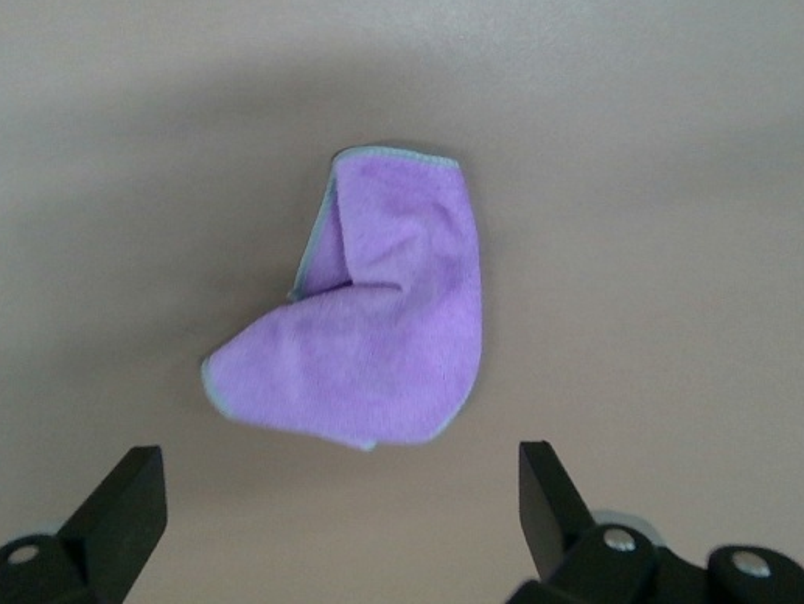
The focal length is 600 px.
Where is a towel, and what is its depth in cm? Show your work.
Pixel: (366, 363)
Edges: (302, 432), (463, 180)
Size in the image = √((463 - 302)² + (432 - 180)²) = 299 px
Physical size ≈ 17.8 cm
Depth = focal length × physical size / size in the image = 600 × 17.8 / 299 = 35.7 cm
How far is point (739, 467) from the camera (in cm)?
40.9
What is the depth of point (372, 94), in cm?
33.2
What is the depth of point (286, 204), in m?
0.351
